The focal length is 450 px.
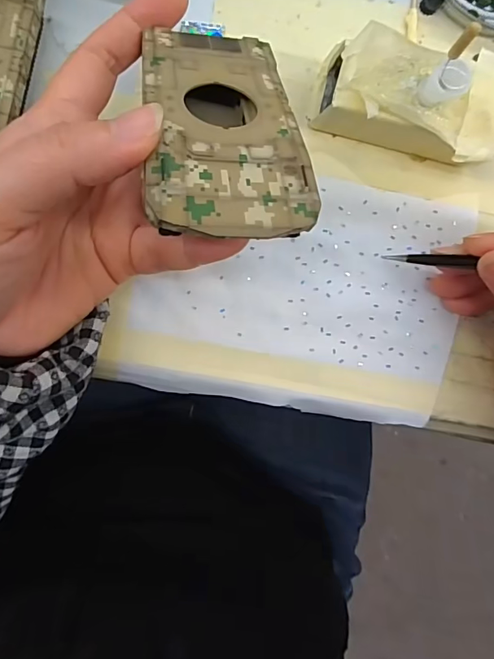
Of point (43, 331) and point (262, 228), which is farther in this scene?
point (43, 331)

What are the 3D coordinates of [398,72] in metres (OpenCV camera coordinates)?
(0.063, -0.106, 0.173)

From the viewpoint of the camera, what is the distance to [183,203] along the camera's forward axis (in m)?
0.12

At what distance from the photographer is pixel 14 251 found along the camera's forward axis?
124 mm

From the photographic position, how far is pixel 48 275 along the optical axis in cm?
15.9

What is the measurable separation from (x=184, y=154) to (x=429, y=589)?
1.22m

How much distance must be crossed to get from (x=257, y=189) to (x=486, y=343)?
16.0cm

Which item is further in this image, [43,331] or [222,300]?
[222,300]

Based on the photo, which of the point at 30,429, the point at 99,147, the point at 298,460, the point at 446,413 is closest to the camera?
the point at 99,147

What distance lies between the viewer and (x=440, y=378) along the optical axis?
228 mm

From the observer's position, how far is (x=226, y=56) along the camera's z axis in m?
0.15

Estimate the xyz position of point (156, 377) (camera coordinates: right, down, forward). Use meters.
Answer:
(-0.042, 0.020, 0.213)

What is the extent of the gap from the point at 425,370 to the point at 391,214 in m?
0.08

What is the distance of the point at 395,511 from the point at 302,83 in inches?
43.78

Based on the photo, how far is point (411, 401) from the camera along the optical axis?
0.751 feet

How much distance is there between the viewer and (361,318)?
0.22m

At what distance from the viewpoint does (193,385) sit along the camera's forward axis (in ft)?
0.71

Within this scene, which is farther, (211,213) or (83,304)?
(83,304)

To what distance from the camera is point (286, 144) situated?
0.13 metres

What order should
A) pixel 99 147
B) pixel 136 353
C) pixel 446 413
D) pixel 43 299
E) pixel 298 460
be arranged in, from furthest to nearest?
pixel 298 460 > pixel 446 413 > pixel 136 353 > pixel 43 299 > pixel 99 147

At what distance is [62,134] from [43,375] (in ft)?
0.27

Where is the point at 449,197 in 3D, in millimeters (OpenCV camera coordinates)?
(98, -65, 216)

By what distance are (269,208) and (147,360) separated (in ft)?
0.36
